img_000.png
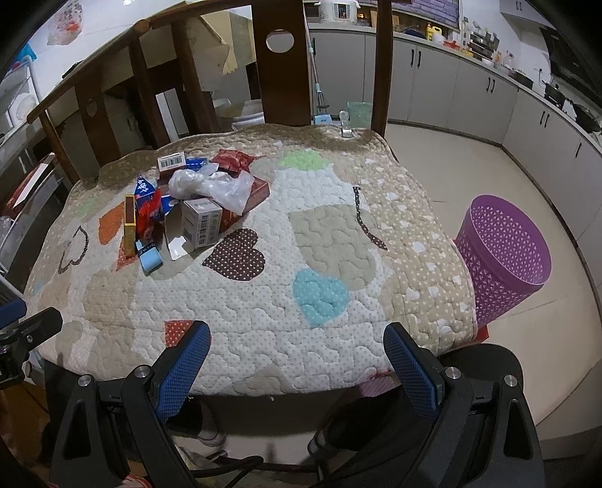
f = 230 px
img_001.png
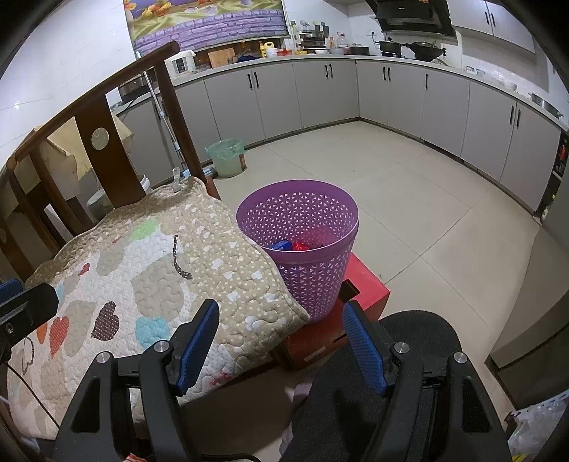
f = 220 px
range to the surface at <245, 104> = 1.443m
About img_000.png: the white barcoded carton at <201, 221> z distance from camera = 0.231m
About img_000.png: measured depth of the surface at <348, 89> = 1.245m
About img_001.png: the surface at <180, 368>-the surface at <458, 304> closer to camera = the surface at <180, 368>
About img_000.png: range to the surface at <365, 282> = 0.223m
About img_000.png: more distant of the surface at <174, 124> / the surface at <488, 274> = the surface at <174, 124>
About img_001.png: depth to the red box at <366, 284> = 0.516m
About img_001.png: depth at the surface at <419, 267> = 0.707m
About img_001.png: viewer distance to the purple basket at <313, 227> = 0.491m
